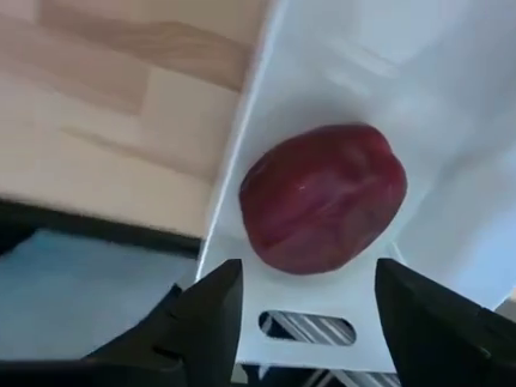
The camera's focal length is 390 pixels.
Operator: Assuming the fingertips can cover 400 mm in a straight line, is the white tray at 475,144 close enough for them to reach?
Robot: yes
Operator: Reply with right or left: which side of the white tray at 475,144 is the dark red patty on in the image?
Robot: left
